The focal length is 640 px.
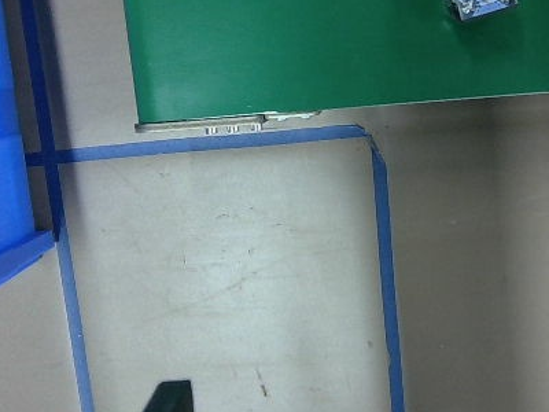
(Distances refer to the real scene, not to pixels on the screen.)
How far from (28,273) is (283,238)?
0.194m

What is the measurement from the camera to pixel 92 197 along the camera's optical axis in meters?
0.487

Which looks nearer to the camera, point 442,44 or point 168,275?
point 442,44

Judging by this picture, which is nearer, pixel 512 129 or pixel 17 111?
pixel 512 129

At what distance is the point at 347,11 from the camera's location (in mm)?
373

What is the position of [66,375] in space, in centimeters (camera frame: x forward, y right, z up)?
(51.9, -15.8, -13.0)

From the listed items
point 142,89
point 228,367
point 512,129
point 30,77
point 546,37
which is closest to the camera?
point 546,37

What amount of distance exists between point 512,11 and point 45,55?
1.058ft

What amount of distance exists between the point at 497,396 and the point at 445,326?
0.231 ft

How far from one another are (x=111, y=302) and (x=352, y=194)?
7.86 inches

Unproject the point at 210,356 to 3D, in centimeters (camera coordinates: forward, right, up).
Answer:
(50.3, -4.8, -11.4)

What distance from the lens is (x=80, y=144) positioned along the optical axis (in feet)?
1.575

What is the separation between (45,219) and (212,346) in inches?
6.14

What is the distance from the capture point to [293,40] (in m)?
0.380

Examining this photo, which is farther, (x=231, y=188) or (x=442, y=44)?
(x=231, y=188)

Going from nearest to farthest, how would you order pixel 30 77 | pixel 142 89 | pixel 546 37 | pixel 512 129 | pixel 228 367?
1. pixel 546 37
2. pixel 142 89
3. pixel 512 129
4. pixel 30 77
5. pixel 228 367

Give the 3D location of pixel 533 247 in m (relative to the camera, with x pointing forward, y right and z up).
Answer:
(0.459, 0.192, -0.032)

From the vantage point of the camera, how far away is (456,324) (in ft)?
1.566

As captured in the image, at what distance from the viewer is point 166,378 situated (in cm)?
51.1

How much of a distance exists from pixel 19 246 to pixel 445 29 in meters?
0.315

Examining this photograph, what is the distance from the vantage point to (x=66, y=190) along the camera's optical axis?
0.488 m

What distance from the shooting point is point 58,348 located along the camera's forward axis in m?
0.515

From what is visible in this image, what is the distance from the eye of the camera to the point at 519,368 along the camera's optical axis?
0.479 meters
